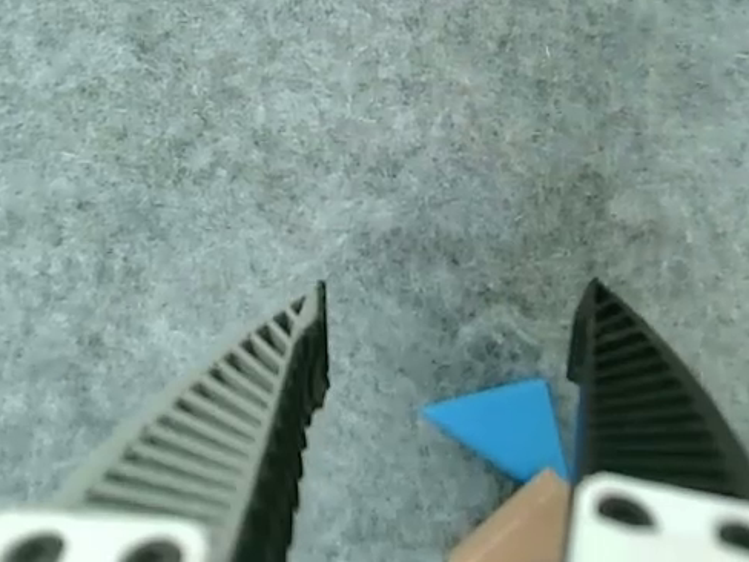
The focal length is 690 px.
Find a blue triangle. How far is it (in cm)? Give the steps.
Pixel: (508, 426)
Endpoints: (483, 390), (504, 471)
Apparent size = √((504 − 483)² + (471 − 390)²) = 84 px
Actual size ≈ 2.0 cm
Depth = focal length × actual size ÷ apparent size = 690 × 2.0 ÷ 84 = 16.4 cm
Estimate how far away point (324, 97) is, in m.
0.199
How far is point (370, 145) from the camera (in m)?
0.196
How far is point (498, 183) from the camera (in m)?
0.196
